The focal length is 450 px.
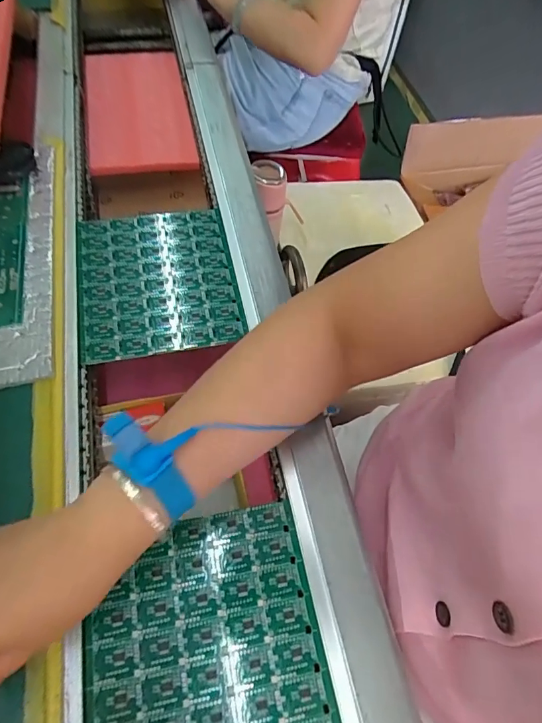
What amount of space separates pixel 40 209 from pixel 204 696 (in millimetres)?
445

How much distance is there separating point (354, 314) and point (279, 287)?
15.2 centimetres

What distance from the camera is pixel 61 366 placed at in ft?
1.206

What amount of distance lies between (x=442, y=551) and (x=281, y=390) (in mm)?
153

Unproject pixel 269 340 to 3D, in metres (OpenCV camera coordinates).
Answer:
(-0.001, -0.015, 0.307)

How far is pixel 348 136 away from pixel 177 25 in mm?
459

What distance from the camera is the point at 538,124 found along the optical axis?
3.683 ft

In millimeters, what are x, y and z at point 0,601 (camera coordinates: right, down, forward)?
(-129, 115, 214)

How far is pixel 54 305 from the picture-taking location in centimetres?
39.8

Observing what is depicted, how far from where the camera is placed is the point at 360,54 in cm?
88.1

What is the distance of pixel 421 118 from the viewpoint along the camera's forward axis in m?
2.098

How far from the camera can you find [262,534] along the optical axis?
32.9 cm

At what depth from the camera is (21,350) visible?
1.207 feet

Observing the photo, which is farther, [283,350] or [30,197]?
[30,197]

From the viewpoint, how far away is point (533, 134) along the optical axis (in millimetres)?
1143

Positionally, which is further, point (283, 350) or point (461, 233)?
point (283, 350)

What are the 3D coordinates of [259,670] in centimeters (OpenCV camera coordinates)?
(-0.7, 19.9, 28.7)

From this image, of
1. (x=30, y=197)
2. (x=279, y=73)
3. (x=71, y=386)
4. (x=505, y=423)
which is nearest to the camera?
(x=505, y=423)

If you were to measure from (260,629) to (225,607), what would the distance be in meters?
0.027

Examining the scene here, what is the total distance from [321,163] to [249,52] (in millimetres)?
275

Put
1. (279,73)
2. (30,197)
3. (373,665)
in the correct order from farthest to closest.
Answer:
(279,73) > (30,197) > (373,665)

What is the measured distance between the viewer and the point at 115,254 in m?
0.454

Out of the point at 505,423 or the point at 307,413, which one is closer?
the point at 505,423
